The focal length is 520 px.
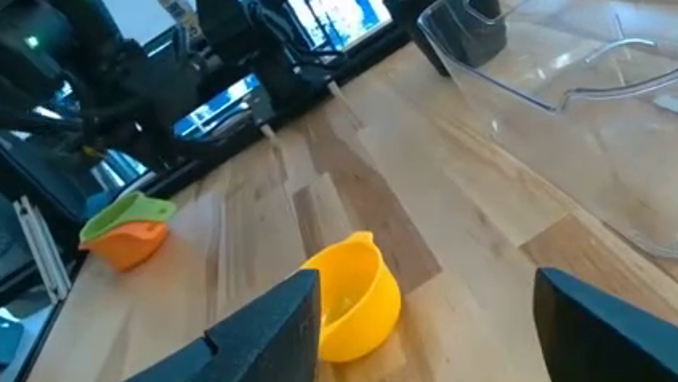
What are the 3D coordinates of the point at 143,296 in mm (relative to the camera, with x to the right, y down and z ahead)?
(-197, 107, 544)

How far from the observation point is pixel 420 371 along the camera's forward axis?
0.27m

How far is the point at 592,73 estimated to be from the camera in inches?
15.98

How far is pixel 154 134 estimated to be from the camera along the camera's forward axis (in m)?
0.53

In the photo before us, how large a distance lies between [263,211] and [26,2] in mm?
263

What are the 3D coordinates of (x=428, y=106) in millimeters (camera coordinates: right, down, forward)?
(93, -86, 527)

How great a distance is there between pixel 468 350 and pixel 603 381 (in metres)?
0.20

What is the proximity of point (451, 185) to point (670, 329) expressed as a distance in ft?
1.06

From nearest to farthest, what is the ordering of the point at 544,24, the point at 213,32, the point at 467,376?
the point at 467,376, the point at 544,24, the point at 213,32

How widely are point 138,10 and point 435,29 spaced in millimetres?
3056

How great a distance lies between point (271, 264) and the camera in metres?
0.45

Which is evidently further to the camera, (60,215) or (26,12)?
(60,215)

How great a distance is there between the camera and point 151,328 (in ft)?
1.57

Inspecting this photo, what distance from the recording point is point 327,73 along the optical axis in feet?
2.36

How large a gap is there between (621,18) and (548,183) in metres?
0.23

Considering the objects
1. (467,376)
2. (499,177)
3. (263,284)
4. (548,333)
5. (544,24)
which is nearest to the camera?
(548,333)

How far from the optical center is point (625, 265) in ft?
0.82

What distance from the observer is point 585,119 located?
0.706 ft

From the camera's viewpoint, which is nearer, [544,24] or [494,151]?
[494,151]

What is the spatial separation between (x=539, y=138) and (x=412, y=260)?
0.14 meters

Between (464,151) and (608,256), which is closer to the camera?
(608,256)

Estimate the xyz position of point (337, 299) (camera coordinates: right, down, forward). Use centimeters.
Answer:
(0.0, 7.1, 34.2)

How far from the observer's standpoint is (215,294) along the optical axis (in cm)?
46.2
